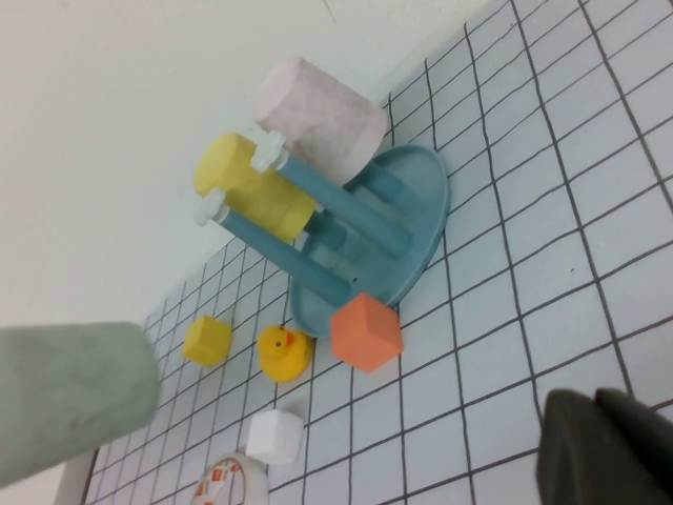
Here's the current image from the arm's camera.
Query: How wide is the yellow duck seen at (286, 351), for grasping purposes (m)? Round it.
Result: Looks like 0.04 meters.
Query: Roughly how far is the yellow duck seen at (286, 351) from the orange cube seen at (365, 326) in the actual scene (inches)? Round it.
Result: Around 4 inches, point to point.
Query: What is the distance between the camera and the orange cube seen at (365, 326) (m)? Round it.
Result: Its depth is about 0.41 meters.
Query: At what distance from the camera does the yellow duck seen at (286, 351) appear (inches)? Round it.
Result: It's 19 inches away.
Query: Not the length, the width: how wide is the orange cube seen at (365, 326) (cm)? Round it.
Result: Around 5 centimeters, I'd say.
